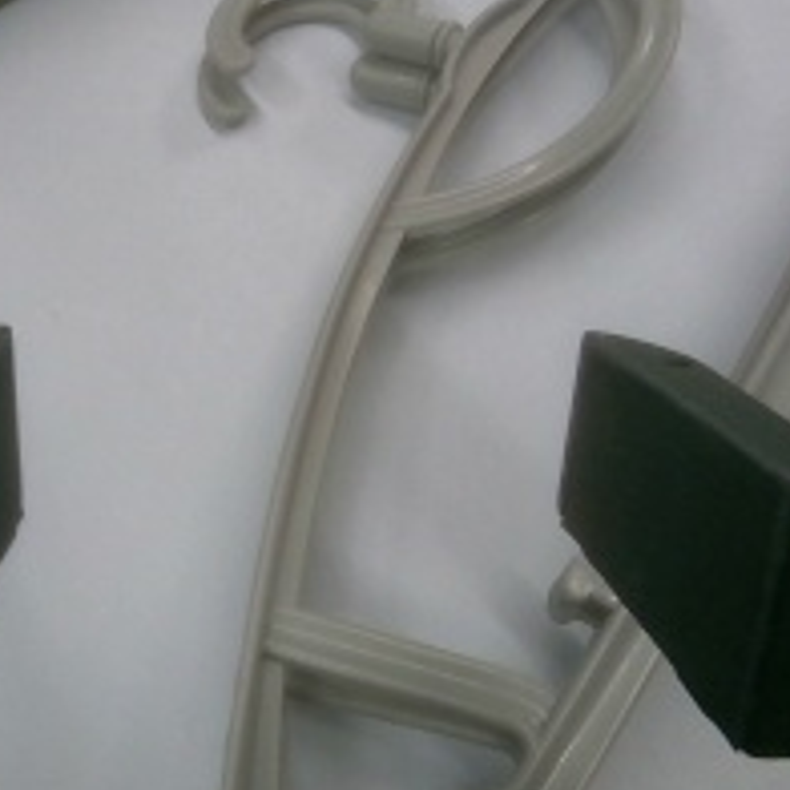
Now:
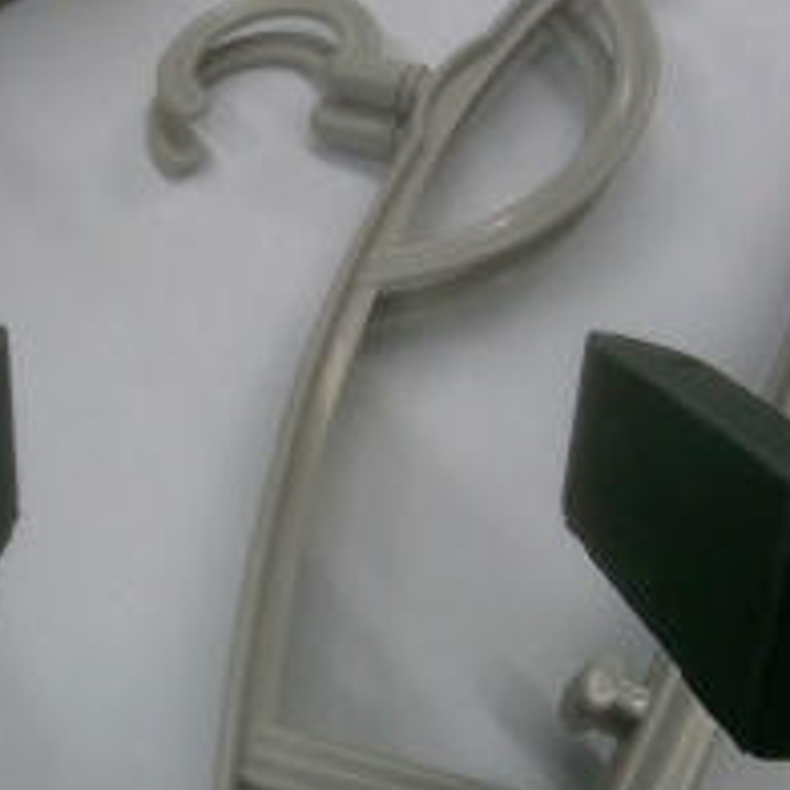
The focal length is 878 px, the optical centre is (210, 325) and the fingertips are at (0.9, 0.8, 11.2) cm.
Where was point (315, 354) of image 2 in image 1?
[340, 298]
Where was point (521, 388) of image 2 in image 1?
[538, 325]
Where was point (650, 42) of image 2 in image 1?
out of view
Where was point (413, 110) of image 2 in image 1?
[444, 66]
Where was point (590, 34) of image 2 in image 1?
out of view
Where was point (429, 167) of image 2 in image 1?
[457, 119]
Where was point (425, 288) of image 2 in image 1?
[451, 231]
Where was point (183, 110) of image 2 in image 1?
[230, 67]
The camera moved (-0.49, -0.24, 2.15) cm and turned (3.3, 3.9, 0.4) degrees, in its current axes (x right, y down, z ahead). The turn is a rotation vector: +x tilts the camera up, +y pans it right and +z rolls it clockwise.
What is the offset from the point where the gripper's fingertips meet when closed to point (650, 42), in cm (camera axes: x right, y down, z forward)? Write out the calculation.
Match in image 1: out of view, so can't triangulate
Depth by eye ≈ 21.3 cm
Right of the camera = (x - centre x) × depth / focal length = (650 - 210) × 21.3 / 878 = 10.7 cm
Down from the camera = (y - centre y) × depth / focal length = (42 - 325) × 21.3 / 878 = -6.9 cm
Offset = (right, down, depth) - fingertips = (10.7, -6.9, 21.3) - (0.9, 0.8, 11.2) = (9.8, -7.7, 10.1) cm
Between the fingers? no
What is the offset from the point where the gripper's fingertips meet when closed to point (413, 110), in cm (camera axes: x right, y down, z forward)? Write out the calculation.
Match in image 1: (444, 66)
Lens distortion: small
Without the rotation = (444, 66) rotated by (-3.3, -3.9, -0.4) degrees = (376, 122)
Parallax in x = 376 - 413 = -37 px
Pixels from centre = 376 - 210 = 166 px
Depth = (focal length × move right - pixels from centre × move ahead) / parallax = (878 × (-0.49) - 166 × 2.15) / (-37) = (-430.22 - 356.9) / (-37) = -787.12 / (-37) = 21.3 cm
Right of the camera = (x - centre x) × depth / focal length = (413 - 210) × 21.3 / 878 = 4.9 cm
Down from the camera = (y - centre y) × depth / focal length = (110 - 325) × 21.3 / 878 = -5.2 cm
Offset = (right, down, depth) - fingertips = (4.9, -5.2, 21.3) - (0.9, 0.8, 11.2) = (4.0, -6.0, 10.1) cm
Between the fingers? no
